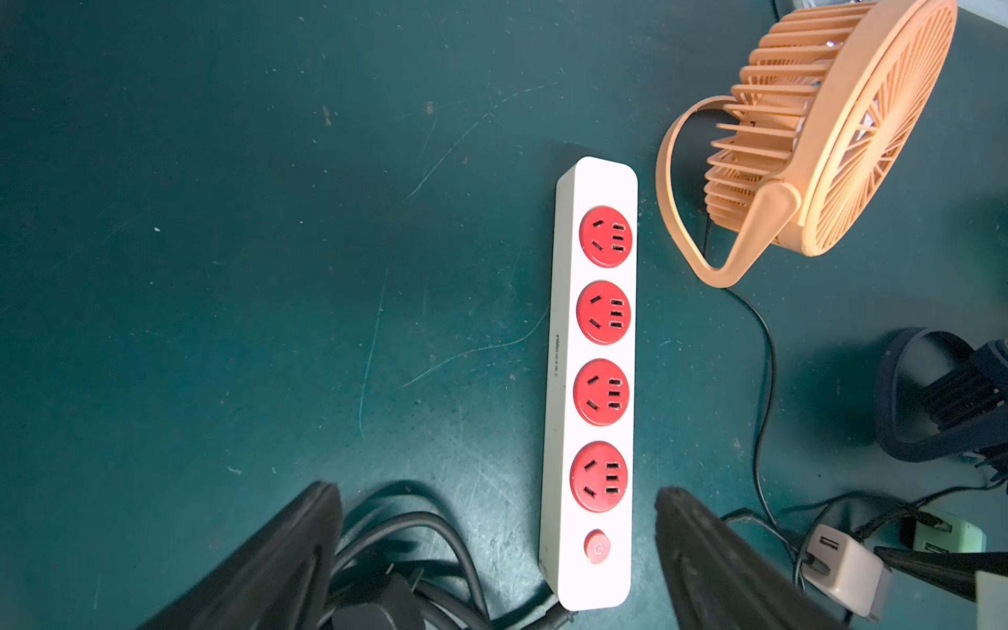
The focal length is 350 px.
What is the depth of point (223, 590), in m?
0.07
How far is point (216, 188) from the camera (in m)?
0.19
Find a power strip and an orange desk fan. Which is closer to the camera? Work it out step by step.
Power strip: at (598, 382), depth ≈ 20.4 cm
Orange desk fan: at (817, 136), depth ≈ 17.0 cm
Comparison: 17.0 < 20.4
Answer: orange desk fan
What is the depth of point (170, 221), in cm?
18.5
